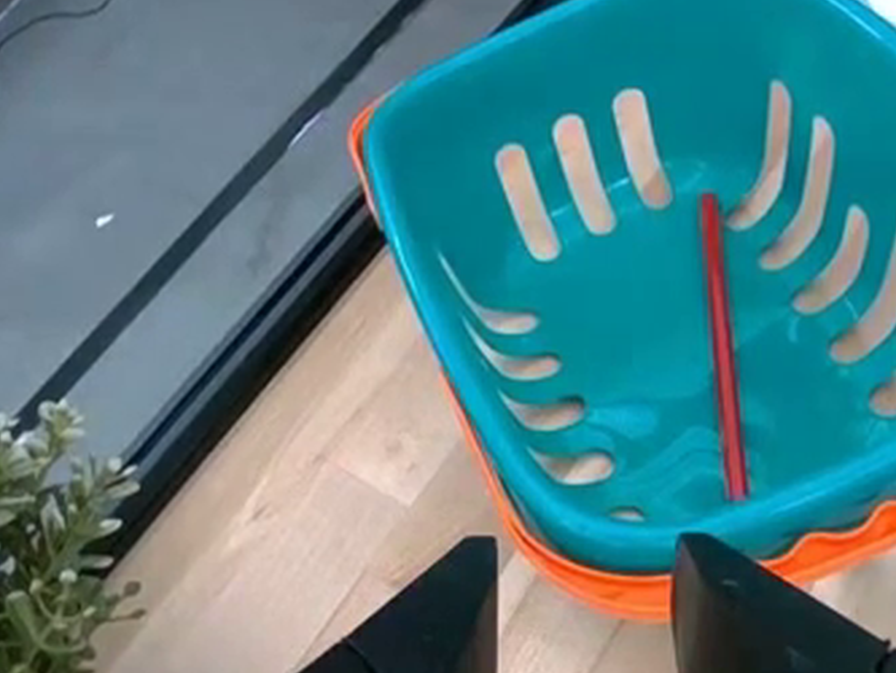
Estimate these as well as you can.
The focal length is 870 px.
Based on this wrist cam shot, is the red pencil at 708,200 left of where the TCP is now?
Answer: nope
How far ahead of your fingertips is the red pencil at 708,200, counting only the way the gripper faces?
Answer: 285 mm in the pointing direction.
